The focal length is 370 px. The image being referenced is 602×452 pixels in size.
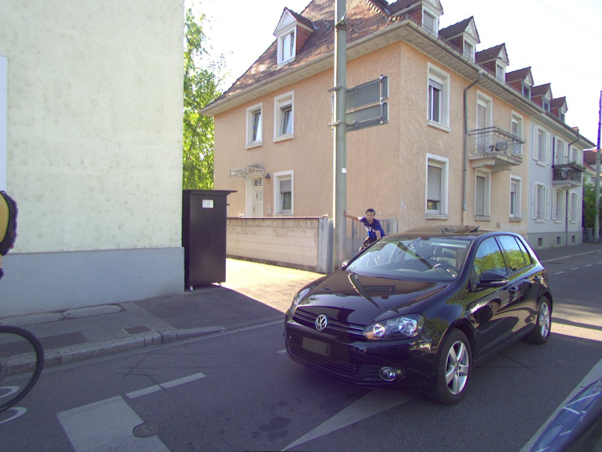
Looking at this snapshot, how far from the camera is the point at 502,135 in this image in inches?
614

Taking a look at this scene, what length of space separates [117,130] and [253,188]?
40.3ft

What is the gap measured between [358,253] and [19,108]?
17.5 feet

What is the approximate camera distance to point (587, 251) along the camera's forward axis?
21.4 meters

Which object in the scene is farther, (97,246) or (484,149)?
(484,149)

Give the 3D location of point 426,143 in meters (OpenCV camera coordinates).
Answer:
(4.36, -2.77, 13.43)

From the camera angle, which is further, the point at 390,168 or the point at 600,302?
the point at 390,168

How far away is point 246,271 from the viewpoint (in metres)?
9.85

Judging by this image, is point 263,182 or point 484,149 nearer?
point 484,149

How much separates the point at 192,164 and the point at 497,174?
1970 cm

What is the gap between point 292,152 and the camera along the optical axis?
1601cm

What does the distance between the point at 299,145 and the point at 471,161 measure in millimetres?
7165

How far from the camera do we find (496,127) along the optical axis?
15142mm

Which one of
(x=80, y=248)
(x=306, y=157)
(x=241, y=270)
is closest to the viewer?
(x=80, y=248)

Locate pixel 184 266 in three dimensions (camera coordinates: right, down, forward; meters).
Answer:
(-2.26, 0.75, 7.06)

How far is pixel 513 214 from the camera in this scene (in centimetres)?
1936

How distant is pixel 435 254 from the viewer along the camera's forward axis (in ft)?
20.2

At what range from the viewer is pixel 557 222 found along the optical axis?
25.0 meters

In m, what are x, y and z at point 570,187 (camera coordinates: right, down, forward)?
(18.46, -2.56, 26.98)

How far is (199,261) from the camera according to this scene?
737 centimetres

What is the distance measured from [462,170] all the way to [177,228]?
12387 mm

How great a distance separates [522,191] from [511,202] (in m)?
1.92

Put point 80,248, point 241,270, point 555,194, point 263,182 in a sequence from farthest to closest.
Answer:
1. point 555,194
2. point 263,182
3. point 241,270
4. point 80,248
